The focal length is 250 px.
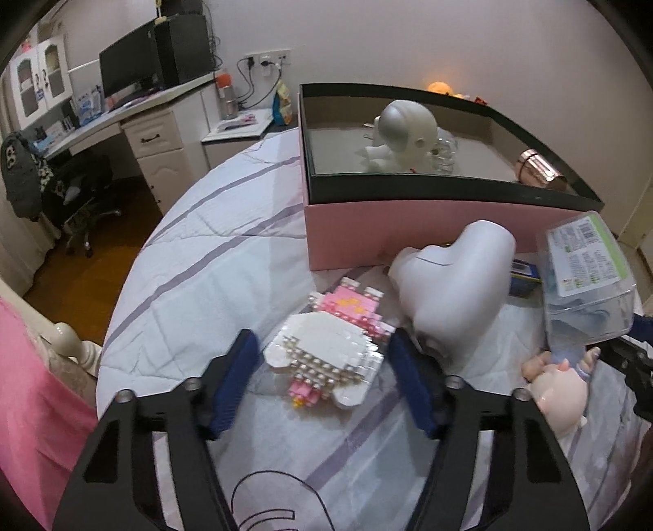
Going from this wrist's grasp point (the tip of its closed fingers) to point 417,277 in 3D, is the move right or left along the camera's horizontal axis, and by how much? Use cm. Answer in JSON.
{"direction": "right", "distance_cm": 4.1}

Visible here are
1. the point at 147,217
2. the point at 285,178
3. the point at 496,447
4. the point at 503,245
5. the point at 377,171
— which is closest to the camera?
the point at 496,447

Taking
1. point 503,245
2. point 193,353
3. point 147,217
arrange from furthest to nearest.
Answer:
point 147,217 > point 193,353 > point 503,245

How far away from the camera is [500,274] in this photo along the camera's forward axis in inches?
3.19

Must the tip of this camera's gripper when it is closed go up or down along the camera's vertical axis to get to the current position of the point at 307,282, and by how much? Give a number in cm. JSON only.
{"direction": "up", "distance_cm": 2.7}

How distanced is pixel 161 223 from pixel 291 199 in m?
0.112

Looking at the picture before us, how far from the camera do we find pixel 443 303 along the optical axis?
84 mm

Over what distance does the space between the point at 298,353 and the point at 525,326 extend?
13.7cm

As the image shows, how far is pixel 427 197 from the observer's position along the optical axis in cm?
11.0

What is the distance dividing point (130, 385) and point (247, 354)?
2.93 inches

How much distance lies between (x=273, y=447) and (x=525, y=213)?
0.617ft

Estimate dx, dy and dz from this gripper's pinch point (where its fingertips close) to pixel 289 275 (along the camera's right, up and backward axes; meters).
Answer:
(-0.017, 0.031, -0.009)

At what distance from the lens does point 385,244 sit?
0.131 metres

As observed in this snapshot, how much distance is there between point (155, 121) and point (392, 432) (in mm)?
1159

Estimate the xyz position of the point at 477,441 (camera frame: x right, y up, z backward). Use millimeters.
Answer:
(42, -46, -46)

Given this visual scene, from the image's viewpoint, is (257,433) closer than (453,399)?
No

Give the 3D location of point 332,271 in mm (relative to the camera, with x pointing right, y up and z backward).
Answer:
(6, -2, -142)

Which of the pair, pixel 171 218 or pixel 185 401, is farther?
pixel 171 218

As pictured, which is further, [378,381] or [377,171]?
[377,171]

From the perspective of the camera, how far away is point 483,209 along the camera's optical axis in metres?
0.115

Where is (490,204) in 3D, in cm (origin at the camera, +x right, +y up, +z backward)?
(9.3, 3.5, -11.2)

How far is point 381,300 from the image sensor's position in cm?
12.9

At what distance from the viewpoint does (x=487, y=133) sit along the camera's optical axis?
0.273 m

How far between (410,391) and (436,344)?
21mm

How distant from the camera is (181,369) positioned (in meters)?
0.103

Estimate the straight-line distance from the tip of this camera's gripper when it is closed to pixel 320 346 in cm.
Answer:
4.1

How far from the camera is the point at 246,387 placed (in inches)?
3.94
